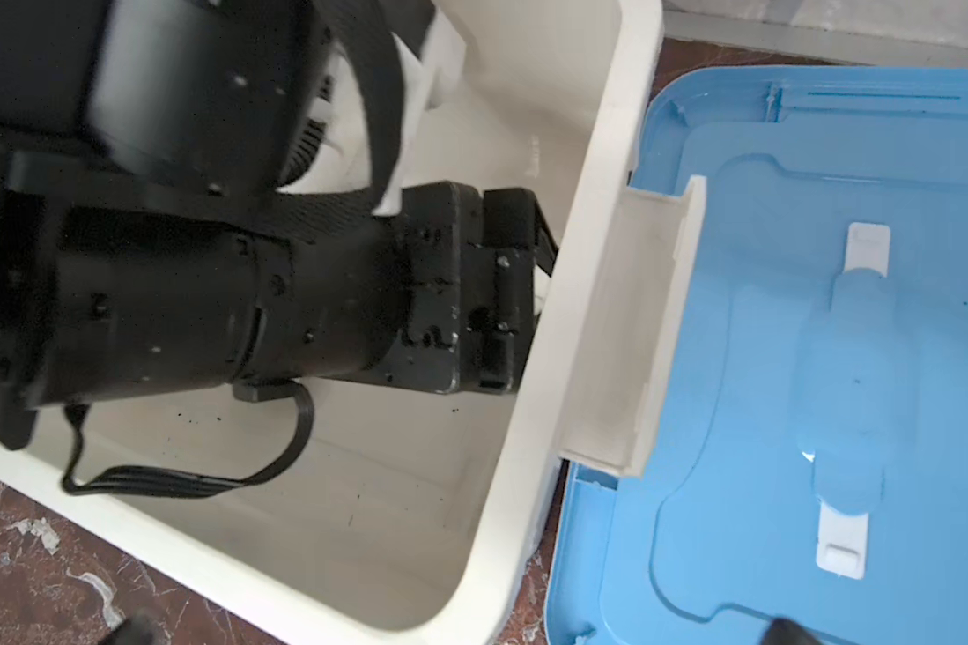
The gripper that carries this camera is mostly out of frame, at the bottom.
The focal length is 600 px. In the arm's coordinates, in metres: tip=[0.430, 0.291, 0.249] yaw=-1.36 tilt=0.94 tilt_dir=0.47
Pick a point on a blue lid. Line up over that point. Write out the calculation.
Blue lid: at (908, 412)
Going straight down, the gripper lands at: (597, 608)
Offset right in the image ~ 0.153 m
Offset up in the image ~ 0.079 m
Image right, in the arm's axes = (cos(yaw), sin(yaw)) = (cos(-1.36), sin(-1.36)) = (0.209, -0.978)
Image up, in the arm's axes = (-sin(yaw), cos(yaw)) = (0.978, 0.209)
Move = offset right * image right + offset up * image up = 0.153 * (0.209, -0.978) + 0.079 * (0.978, 0.209) = (0.109, -0.133) m
Target = tip + move = (0.430, 0.291) + (0.109, -0.133) = (0.539, 0.158) m
Distance to move = sqrt(0.109**2 + (-0.133)**2) = 0.172 m
Already lined up (within 0.02 m)? 0.172 >= 0.02, so no
